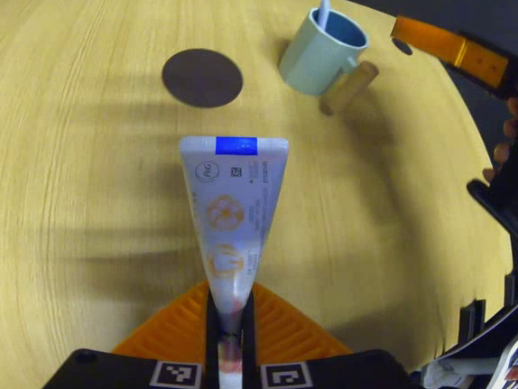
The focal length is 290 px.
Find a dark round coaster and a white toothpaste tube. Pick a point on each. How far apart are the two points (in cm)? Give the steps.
Dark round coaster: at (199, 71), depth ~ 31.5 cm
White toothpaste tube: at (235, 166), depth ~ 10.7 cm
Difference in the image plane ~ 12.3 cm
Depth difference = 31.5 - 10.7 = 20.8 cm
Straight-line distance = sqrt(difference in the image plane**2 + depth difference**2) = sqrt(12.3**2 + 20.8**2) = 24.2 cm
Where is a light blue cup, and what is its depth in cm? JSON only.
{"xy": [320, 55], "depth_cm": 28.3}
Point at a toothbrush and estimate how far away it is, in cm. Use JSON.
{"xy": [324, 8], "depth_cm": 27.1}
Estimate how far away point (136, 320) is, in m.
0.193
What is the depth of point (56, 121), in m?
0.250
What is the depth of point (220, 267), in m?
0.106
